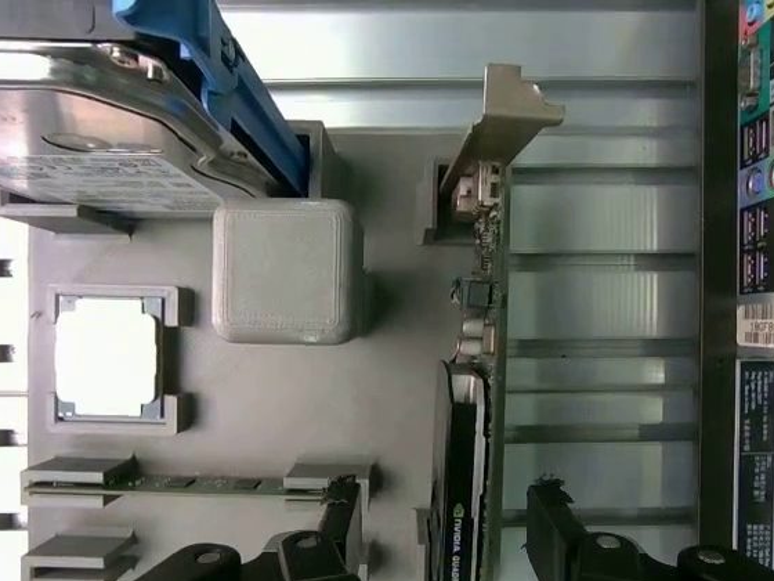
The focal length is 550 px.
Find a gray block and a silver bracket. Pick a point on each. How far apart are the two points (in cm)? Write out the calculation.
Gray block: pixel (281, 270), depth ≈ 10.5 cm
Silver bracket: pixel (506, 116), depth ≈ 12.6 cm
Difference across the image ≈ 6.1 cm
Depth difference = 12.6 − 10.5 = 2.1 cm
Distance = √(difference across the image² + depth difference²) = √(6.1² + 2.1²) = 6.5 cm
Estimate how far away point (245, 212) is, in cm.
10.6
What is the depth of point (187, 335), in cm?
24.7
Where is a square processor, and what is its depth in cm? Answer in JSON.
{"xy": [107, 357], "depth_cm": 23.2}
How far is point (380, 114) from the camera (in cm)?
25.0
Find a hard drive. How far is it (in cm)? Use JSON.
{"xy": [91, 139], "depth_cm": 13.3}
